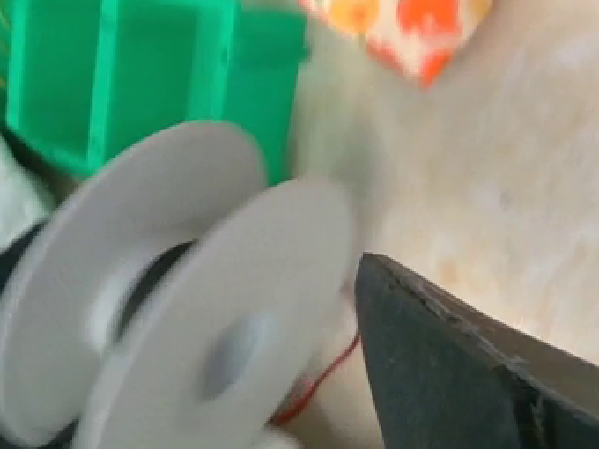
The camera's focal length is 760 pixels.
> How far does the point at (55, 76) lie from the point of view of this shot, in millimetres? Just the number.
615
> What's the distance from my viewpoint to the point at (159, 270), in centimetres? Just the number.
37
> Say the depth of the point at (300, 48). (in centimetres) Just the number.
49
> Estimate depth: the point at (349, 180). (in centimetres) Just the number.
50
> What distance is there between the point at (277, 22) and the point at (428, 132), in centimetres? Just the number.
12
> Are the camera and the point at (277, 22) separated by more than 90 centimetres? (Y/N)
N.
